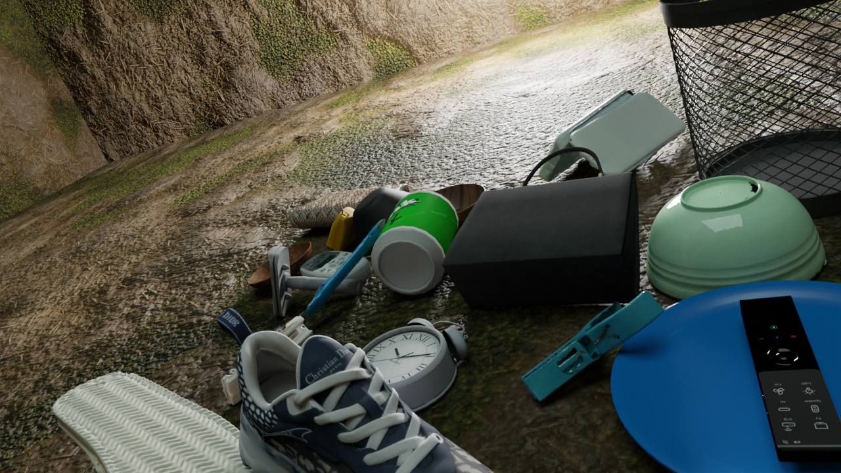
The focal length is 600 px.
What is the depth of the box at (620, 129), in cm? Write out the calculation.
Edges: (544, 180), (660, 102)
Actual span across the line of sight ≈ 20.8 cm
Span in pixels = sqrt((660 - 544)^2 + (180 - 102)^2) = 140 px
Depth = focal length * actual span / span in pixels = 600 * 20.8 / 140 = 89.1 cm
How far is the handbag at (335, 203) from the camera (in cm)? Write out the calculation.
Edges: (302, 228), (403, 184)
Actual span across the line of sight ≈ 18.5 cm
Span in pixels = sqrt((403 - 302)^2 + (228 - 184)^2) = 110 px
Depth = focal length * actual span / span in pixels = 600 * 18.5 / 110 = 100.9 cm
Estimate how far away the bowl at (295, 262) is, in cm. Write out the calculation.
Edges: (248, 284), (312, 247)
Actual span across the line of sight ≈ 10.8 cm
Span in pixels = sqrt((312 - 248)^2 + (284 - 247)^2) = 74 px
Depth = focal length * actual span / span in pixels = 600 * 10.8 / 74 = 87.6 cm
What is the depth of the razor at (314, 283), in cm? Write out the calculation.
Edges: (270, 280), (364, 281)
Actual span across the line of sight ≈ 11.8 cm
Span in pixels = sqrt((364 - 270)^2 + (281 - 280)^2) = 94 px
Depth = focal length * actual span / span in pixels = 600 * 11.8 / 94 = 75.3 cm
